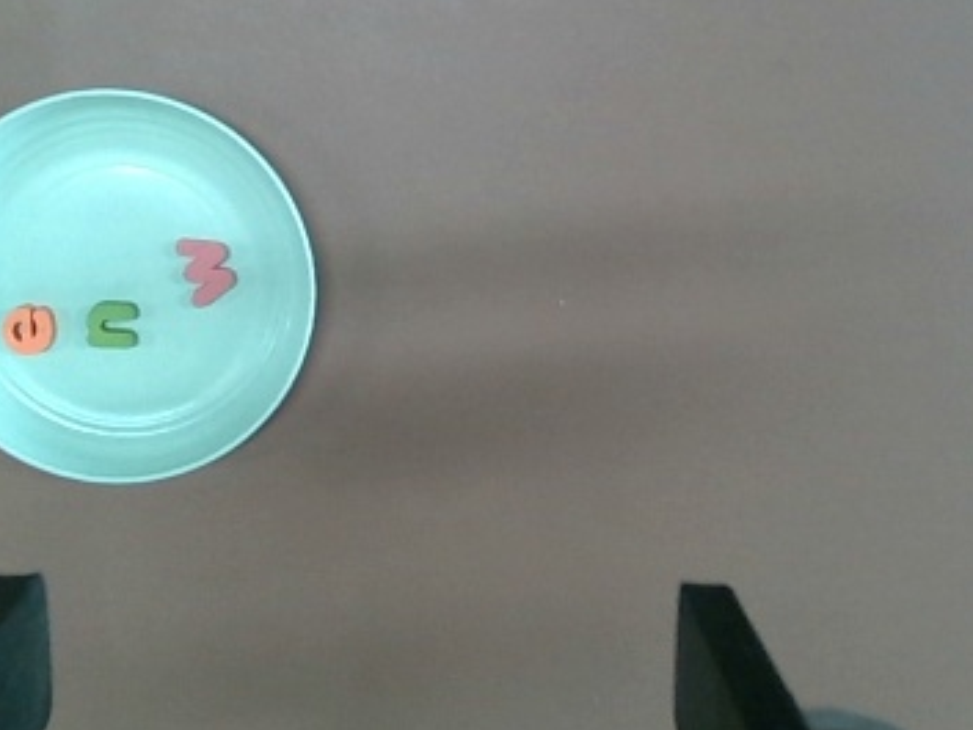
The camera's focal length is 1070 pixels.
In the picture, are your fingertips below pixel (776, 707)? No.
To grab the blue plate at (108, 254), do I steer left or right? Left for the blue plate at (108, 254).
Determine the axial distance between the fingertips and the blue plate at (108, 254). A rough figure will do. Around 38cm to go.
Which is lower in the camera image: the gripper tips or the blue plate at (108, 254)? In the camera image, the gripper tips appear lower than the blue plate at (108, 254).
